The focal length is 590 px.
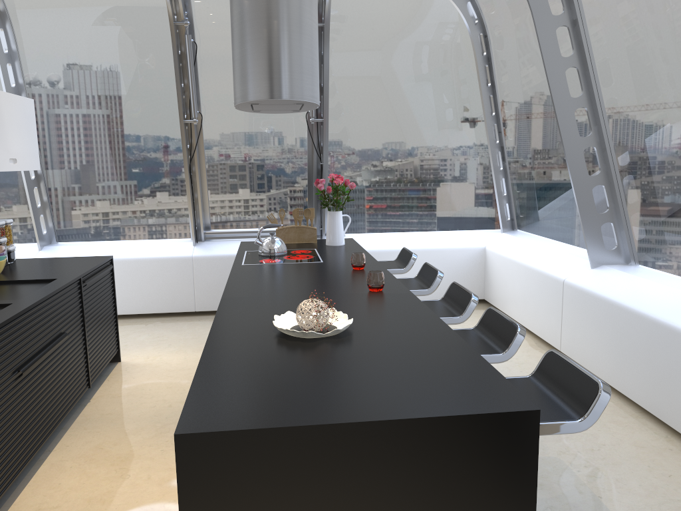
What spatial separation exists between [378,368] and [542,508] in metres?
1.26

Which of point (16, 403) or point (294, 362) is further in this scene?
point (16, 403)

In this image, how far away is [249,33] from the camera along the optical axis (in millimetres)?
3700

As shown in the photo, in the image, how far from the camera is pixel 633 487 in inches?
110

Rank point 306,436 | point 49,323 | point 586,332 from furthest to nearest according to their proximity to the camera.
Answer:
point 586,332 > point 49,323 > point 306,436

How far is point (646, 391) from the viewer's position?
11.5 ft

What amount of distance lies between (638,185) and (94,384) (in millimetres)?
4095

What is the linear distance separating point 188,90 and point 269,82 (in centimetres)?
236

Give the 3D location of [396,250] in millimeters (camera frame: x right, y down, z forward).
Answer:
(589, -52, 6179)

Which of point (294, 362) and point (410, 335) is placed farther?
point (410, 335)

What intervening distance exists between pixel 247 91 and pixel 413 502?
2.87 m

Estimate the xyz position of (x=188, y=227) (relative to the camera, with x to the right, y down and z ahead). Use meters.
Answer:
(-1.64, -0.30, 6.36)

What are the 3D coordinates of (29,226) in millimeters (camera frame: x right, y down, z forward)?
(-3247, -302, 6159)

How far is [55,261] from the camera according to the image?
14.2 feet

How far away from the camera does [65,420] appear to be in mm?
3634

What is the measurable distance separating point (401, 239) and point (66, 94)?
364 cm

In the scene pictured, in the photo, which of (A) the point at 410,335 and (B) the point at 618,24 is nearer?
(A) the point at 410,335

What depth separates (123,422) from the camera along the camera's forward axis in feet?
11.8

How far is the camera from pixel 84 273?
3.87 metres

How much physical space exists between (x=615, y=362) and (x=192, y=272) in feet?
13.0

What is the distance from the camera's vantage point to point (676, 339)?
3.24 m

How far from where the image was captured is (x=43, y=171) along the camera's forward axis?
19.5 ft

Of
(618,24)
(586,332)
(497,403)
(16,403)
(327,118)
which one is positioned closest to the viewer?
(497,403)
